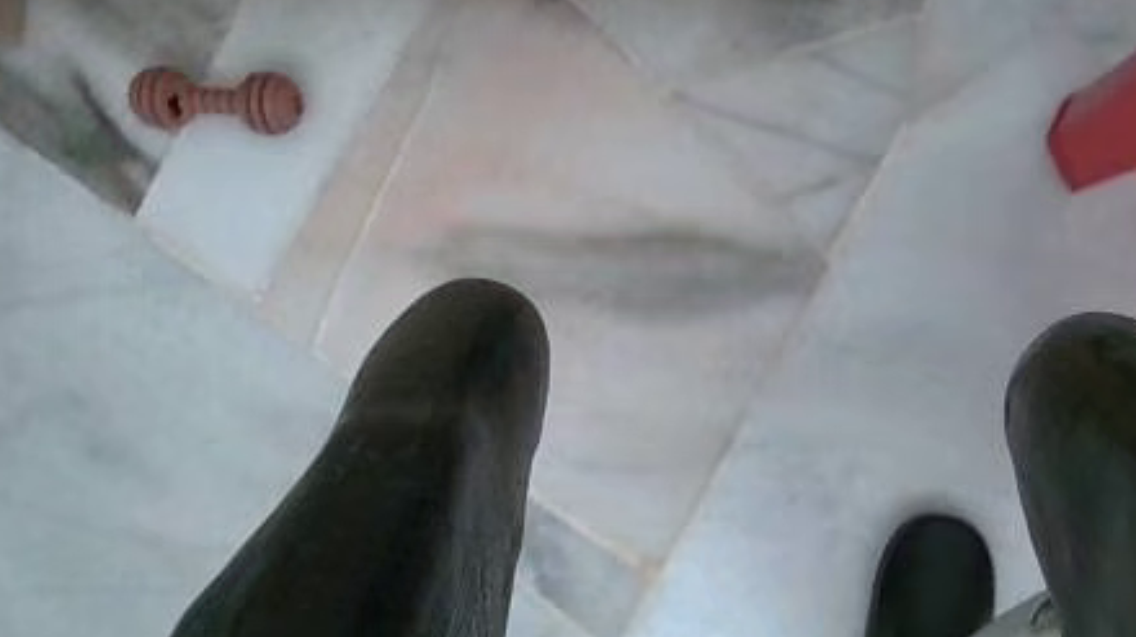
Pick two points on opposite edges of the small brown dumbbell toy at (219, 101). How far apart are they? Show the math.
Physical span ≈ 11.5 cm
Endpoints: (130, 99), (303, 104)
Span in pixels = √((303 - 130)² + (104 - 99)²) = 173 px
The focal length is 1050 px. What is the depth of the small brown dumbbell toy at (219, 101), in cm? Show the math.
Distance = focal length · physical span / span in pixels = 1050 · 11.5 / 173 = 69.8 cm
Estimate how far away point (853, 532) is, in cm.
63.3
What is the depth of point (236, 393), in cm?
68.1
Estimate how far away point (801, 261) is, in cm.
65.3
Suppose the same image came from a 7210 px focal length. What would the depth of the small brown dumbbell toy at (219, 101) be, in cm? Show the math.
Distance = focal length · physical span / span in pixels = 7210 · 11.5 / 173 = 479.3 cm
